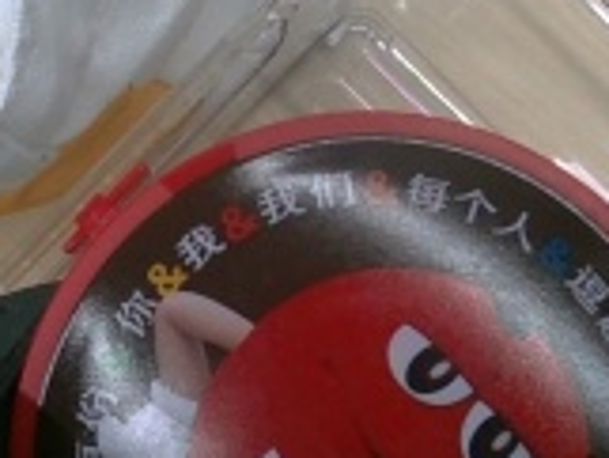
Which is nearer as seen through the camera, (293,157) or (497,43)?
(293,157)

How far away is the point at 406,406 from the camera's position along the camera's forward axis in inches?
2.61

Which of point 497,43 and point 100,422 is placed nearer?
point 100,422

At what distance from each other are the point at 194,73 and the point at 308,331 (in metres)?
0.140

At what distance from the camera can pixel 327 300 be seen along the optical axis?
0.066 meters

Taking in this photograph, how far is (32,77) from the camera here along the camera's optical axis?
0.107m

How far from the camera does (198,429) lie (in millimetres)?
66

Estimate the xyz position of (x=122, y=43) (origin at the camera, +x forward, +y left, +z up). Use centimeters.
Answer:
(13.1, 2.9, 2.9)

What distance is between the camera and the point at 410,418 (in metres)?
0.066

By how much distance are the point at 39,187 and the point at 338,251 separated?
0.453ft

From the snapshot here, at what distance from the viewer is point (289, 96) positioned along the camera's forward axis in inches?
8.72

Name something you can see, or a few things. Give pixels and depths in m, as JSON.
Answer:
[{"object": "round red candy tin", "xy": [372, 444], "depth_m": 0.066}]

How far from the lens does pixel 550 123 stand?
230 mm

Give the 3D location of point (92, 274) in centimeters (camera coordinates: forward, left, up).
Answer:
(6.7, 1.8, -0.4)

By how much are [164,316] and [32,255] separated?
15.6 centimetres

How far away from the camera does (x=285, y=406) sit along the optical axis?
0.066 m
